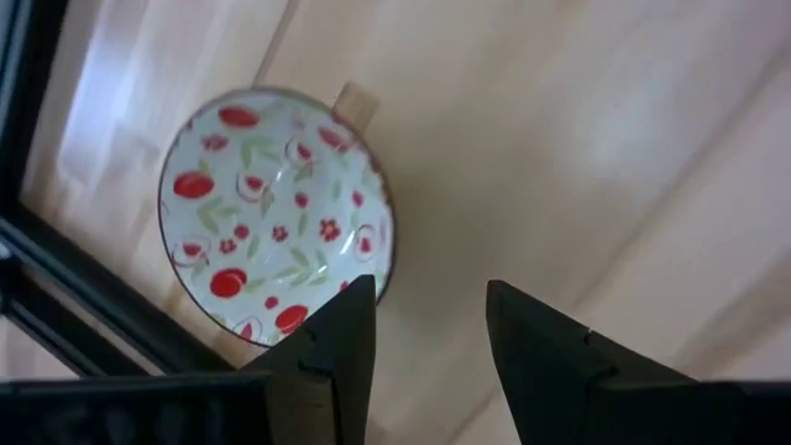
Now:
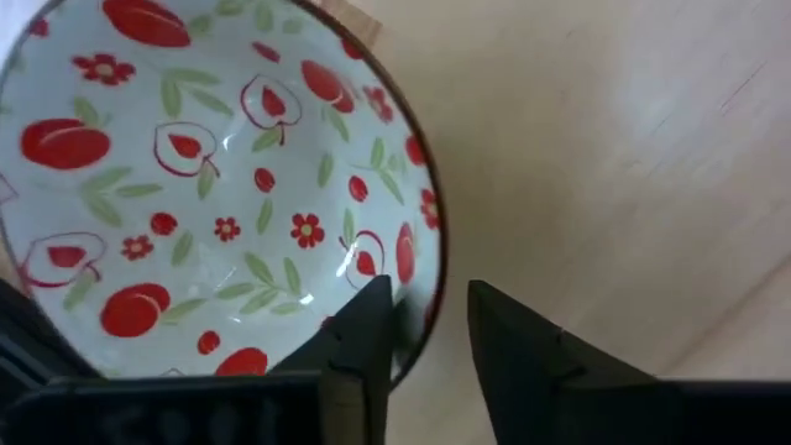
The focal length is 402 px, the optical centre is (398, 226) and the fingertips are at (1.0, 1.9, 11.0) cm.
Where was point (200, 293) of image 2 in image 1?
[265, 274]
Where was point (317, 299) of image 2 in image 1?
[337, 272]
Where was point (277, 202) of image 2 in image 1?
[310, 213]
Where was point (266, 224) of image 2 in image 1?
[304, 228]
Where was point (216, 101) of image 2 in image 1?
[271, 155]
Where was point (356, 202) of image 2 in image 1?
[357, 207]
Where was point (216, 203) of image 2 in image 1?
[273, 217]
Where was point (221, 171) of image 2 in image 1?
[275, 196]
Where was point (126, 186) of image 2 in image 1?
[221, 208]
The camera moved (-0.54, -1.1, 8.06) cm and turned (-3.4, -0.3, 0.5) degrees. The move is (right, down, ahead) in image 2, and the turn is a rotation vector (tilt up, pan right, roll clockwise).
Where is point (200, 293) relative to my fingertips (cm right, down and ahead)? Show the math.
Same point in image 1: (265, 274)
Lens distortion: small
Without the rotation = (265, 274) rotated by (3.4, 0.3, -0.5) degrees = (268, 251)
Shift in x = 268 - 200 = 68 px
Pixels from centre = 268 - 398 = -130 px
Depth = (focal length × move right - pixels from centre × move ahead) / shift = (402 × (-0.54) - (-130) × 8.06) / 68 = (-217.08 - (-1047.8)) / 68 = 830.72 / 68 = 12.2 cm
Right of the camera = (x - centre x) × depth / focal length = (200 - 398) × 12.2 / 402 = -6.0 cm
Down from the camera = (y - centre y) × depth / focal length = (293 - 226) × 12.2 / 402 = 2.0 cm
Offset = (right, down, depth) - fingertips = (-6.0, 2.0, 12.2) - (1.0, 1.9, 11.0) = (-7.0, 0.1, 1.2) cm
Between the fingers? no
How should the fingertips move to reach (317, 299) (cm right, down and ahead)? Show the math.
Same point in image 1: (337, 272)
Lens distortion: small
Without the rotation = (337, 272) rotated by (3.4, 0.3, -0.5) degrees = (340, 248)
Shift in y = 248 - 299 = -51 px
Pixels from centre = 248 - 226 = 22 px
Depth = (focal length × move down - pixels from centre × move ahead) / shift = (402 × (-1.1) - 22 × 8.06) / (-51) = (-442.2 - 177.32) / (-51) = -619.52 / (-51) = 12.1 cm
Right of the camera = (x - centre x) × depth / focal length = (317 - 398) × 12.1 / 402 = -2.4 cm
Down from the camera = (y - centre y) × depth / focal length = (299 - 226) × 12.1 / 402 = 2.2 cm
Offset = (right, down, depth) - fingertips = (-2.4, 2.2, 12.1) - (1.0, 1.9, 11.0) = (-3.4, 0.3, 1.1) cm
Between the fingers? maybe
